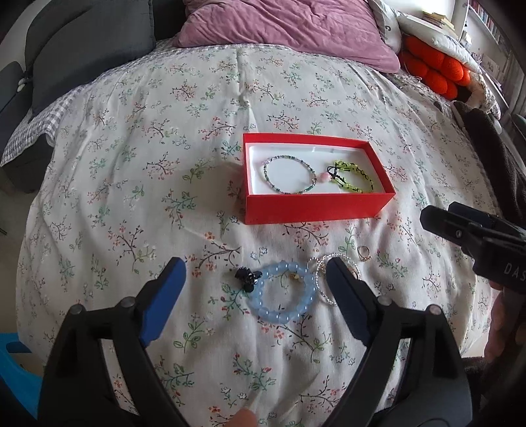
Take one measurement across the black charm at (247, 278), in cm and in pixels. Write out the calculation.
Physical size ≈ 2.2 cm
Opposite edges: (236, 272), (255, 283)
Size in pixels = √((255 - 236)² + (283 - 272)²) = 22 px
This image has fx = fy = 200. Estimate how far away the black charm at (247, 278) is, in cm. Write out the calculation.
Distance from the camera = focal length × physical size / size in pixels = 200 × 2.2 / 22 = 20.0 cm
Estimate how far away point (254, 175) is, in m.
0.220
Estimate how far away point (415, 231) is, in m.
0.237
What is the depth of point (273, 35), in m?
0.461
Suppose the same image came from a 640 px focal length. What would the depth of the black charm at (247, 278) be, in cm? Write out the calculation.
Distance from the camera = focal length × physical size / size in pixels = 640 × 2.2 / 22 = 64.0 cm
